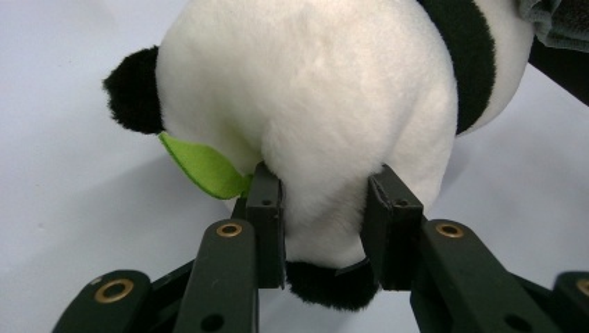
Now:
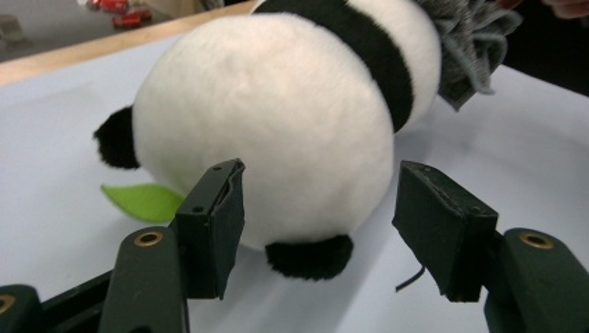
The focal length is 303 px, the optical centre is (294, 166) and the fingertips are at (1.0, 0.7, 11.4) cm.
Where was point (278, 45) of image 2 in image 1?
[364, 6]
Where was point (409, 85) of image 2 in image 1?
[488, 90]
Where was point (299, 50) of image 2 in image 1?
[387, 21]
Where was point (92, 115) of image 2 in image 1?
[98, 37]
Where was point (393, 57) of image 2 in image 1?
[483, 52]
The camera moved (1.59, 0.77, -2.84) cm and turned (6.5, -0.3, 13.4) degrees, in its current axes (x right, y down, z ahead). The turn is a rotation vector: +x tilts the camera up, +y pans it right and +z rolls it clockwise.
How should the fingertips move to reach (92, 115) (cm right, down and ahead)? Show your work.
Same point in image 1: (98, 37)
Lens distortion: small
Without the rotation = (98, 37) rotated by (-6.5, 0.3, -13.4) degrees = (87, 122)
Disparity in y = 122 - 115 = 7 px, too small to triangulate
Estimated depth ≈ 23.9 cm
Right of the camera ≈ -16.2 cm
Down from the camera ≈ -4.1 cm
From the fingertips = (right, down, depth) - fingertips = (-16.2, -4.1, 23.9) - (1.0, 0.7, 11.4) = (-17.2, -4.8, 12.5) cm
Between the fingers? no
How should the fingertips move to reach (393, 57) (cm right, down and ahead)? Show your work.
Same point in image 1: (483, 52)
Lens distortion: small
Without the rotation = (483, 52) rotated by (-6.5, 0.3, -13.4) degrees = (451, 51)
Disparity in x = 451 - 393 = 58 px
Pixels from centre = 451 - 294 = 157 px
Depth = (focal length · move right - pixels from centre · move ahead) / disparity = (303 · 1.59 - 157 · (-2.84)) / 58 = (481.77 - (-445.88)) / 58 = 927.65 / 58 = 16.0 cm
Right of the camera = (x - centre x) · depth / focal length = (393 - 294) · 16.0 / 303 = 5.2 cm
Down from the camera = (y - centre y) · depth / focal length = (57 - 166) · 16.0 / 303 = -5.8 cm
From the fingertips = (right, down, depth) - fingertips = (5.2, -5.8, 16.0) - (1.0, 0.7, 11.4) = (4.2, -6.5, 4.6) cm
Between the fingers? no
